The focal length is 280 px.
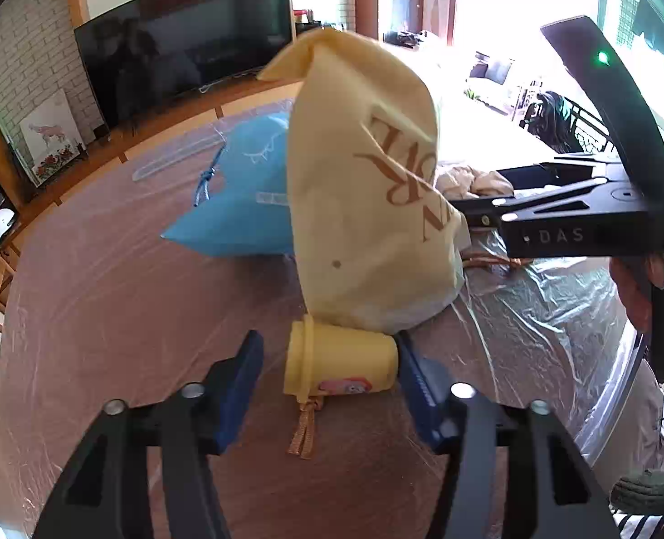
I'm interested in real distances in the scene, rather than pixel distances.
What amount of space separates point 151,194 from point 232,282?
144 millimetres

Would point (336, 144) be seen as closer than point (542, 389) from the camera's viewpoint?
Yes

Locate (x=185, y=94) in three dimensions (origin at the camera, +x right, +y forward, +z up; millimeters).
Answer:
(-849, 1223, 1027)

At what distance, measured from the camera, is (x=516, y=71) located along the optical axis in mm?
1833

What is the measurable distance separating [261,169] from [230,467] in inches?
5.35

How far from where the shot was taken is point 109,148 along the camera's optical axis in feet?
3.360

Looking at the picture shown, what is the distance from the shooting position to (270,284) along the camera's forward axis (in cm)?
14.7

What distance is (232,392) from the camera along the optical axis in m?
0.075

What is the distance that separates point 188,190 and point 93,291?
0.114 metres

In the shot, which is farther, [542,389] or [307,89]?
[542,389]

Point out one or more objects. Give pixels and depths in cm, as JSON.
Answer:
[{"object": "cup", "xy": [350, 359], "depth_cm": 9.6}]

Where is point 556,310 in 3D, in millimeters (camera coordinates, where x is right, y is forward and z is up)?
(141, 132, -25)

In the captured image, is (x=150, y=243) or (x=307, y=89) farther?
(x=150, y=243)

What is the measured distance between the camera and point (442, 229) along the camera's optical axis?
0.300 ft

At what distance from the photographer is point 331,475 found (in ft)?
0.298

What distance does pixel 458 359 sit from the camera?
0.120m

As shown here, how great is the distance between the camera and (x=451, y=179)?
6.62 inches

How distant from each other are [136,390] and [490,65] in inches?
145.39
